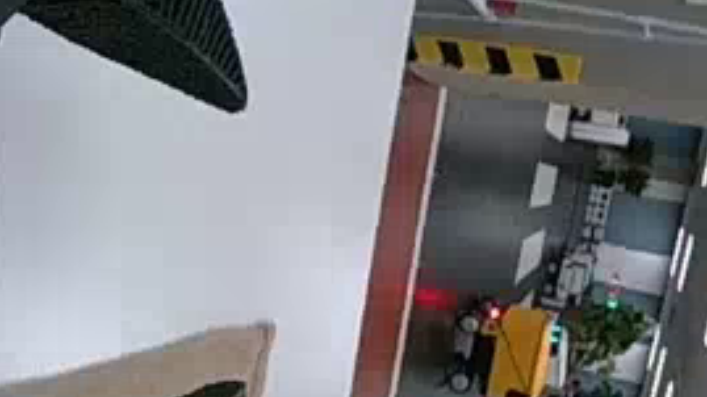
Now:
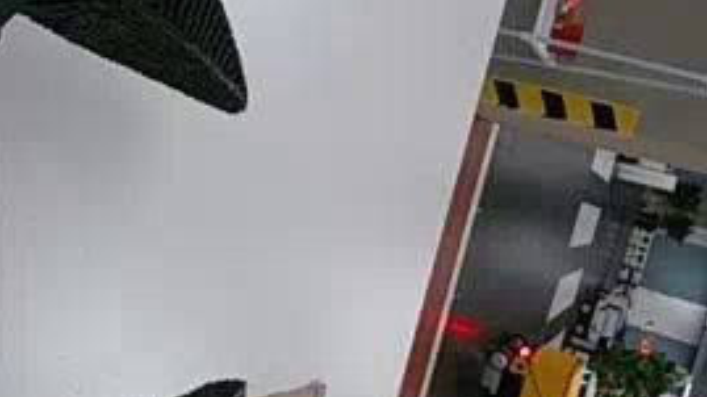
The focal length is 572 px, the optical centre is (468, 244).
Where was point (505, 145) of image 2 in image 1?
[456, 111]
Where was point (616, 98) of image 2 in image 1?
[558, 48]
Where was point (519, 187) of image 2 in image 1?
[473, 153]
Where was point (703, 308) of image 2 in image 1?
[665, 258]
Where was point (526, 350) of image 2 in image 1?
[496, 312]
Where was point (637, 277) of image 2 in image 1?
[599, 234]
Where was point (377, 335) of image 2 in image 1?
[333, 267]
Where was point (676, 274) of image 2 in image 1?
[637, 228]
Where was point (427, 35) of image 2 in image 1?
out of view
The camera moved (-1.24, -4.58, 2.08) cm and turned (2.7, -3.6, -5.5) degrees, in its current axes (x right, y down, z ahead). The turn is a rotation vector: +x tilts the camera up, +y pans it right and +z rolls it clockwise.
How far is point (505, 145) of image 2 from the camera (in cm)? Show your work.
Match in image 1: (456, 111)
Lens distortion: small
Corrected for the turn = (456, 111) rotated by (-2.7, 3.6, 5.5) degrees = (503, 140)
Shift in y = 140 − 145 = -5 px, too small to triangulate
Estimated depth ≈ 349.6 cm
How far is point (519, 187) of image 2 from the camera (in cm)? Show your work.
Match in image 1: (473, 153)
Lens distortion: small
Corrected for the turn = (473, 153) rotated by (-2.7, 3.6, 5.5) degrees = (516, 183)
Shift in y = 183 − 187 = -4 px, too small to triangulate
Estimated depth ≈ 406.1 cm
